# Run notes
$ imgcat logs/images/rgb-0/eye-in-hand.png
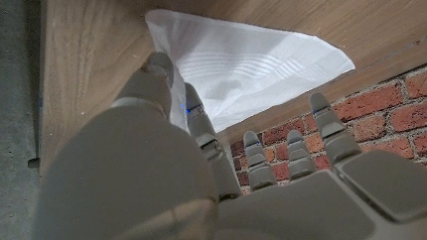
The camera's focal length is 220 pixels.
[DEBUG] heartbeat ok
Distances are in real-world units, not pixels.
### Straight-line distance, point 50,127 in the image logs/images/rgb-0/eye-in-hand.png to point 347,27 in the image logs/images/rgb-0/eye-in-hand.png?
0.354 m

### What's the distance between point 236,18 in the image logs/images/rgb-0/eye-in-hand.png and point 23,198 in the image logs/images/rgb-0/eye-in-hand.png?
0.852 m

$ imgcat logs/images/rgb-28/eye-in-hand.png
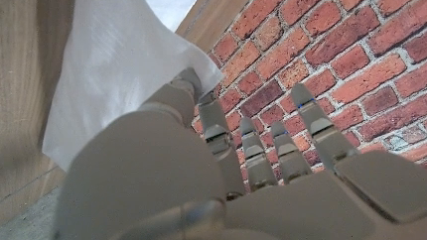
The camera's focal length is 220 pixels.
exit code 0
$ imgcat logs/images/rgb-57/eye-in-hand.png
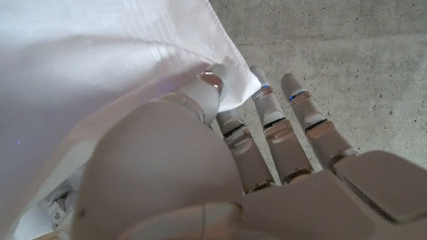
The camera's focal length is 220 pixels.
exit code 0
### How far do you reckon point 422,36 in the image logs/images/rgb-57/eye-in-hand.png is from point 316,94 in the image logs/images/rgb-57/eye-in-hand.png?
0.349 m

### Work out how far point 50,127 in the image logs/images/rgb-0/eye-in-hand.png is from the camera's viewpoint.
0.279 m

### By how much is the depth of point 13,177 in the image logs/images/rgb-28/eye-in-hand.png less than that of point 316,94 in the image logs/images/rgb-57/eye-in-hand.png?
0.234 m

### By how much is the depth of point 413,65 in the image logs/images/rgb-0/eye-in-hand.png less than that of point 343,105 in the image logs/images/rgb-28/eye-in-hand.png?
0.145 m

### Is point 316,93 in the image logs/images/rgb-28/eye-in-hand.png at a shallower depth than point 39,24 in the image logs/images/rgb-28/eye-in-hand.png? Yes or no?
no

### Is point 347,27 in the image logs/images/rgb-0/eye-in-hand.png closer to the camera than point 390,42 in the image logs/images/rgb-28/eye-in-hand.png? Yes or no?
yes

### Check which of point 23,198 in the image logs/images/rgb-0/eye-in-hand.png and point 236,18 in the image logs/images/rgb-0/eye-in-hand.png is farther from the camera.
point 23,198 in the image logs/images/rgb-0/eye-in-hand.png

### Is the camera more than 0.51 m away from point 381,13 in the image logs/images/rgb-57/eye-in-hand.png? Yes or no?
yes

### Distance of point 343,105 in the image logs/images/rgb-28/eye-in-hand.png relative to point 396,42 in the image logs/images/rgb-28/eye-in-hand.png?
0.191 m

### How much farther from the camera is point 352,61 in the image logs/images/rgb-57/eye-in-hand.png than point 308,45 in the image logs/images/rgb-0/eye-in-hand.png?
0.437 m

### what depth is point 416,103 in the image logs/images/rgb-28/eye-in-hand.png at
0.561 m

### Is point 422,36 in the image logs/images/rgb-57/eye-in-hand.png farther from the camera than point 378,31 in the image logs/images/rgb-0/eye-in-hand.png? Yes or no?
yes

